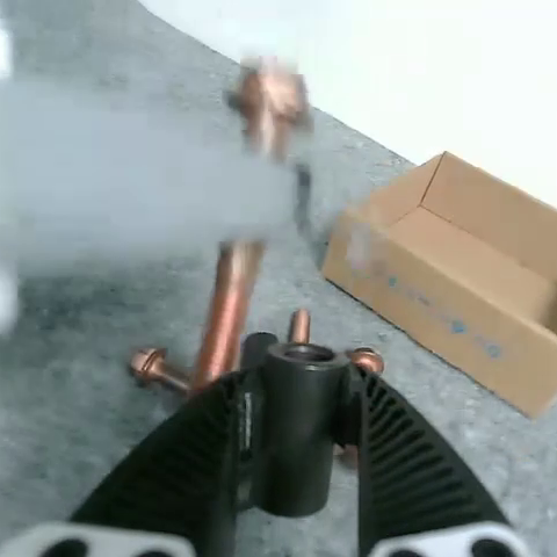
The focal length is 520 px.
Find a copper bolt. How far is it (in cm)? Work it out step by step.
Pixel: (150, 368)
Endpoints: (158, 381), (165, 351)
Size in the image = √((165 − 158)² + (381 − 351)²) = 31 px
Real size ≈ 1.4 cm
Distance = focal length × real size ÷ size in the image = 520 × 1.4 ÷ 31 = 23.5 cm
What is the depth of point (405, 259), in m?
0.281
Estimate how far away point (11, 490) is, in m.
0.187
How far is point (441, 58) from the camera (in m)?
0.451
